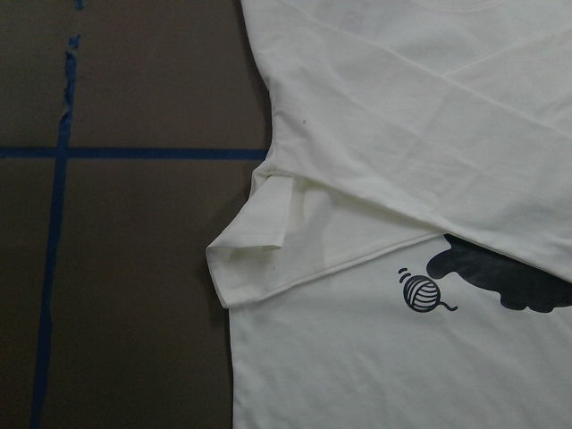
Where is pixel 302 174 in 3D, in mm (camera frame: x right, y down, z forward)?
(14, -36, 357)

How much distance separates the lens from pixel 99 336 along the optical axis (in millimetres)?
320

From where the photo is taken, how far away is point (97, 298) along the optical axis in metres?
0.325

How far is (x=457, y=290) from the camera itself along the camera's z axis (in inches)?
13.62

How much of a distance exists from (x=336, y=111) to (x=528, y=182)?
0.182 meters

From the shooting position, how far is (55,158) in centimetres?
34.6

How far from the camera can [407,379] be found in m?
0.327

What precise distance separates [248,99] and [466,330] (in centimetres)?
26.8

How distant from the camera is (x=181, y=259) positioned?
13.23 inches

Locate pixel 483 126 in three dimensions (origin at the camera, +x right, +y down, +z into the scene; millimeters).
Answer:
(178, -82, 377)

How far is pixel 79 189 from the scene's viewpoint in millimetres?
342

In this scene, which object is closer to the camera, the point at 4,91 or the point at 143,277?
the point at 143,277

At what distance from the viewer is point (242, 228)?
33.1 centimetres

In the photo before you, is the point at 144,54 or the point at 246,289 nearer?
the point at 246,289

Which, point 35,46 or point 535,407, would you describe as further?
point 35,46

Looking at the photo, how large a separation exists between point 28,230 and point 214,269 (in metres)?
0.153

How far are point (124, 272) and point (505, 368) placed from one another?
0.316 m

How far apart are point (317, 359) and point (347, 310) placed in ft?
0.148

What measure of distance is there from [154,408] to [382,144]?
0.929ft

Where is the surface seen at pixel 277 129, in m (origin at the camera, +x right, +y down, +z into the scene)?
(-0.008, -0.077, 0.365)

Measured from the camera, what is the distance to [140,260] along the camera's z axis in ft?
1.094
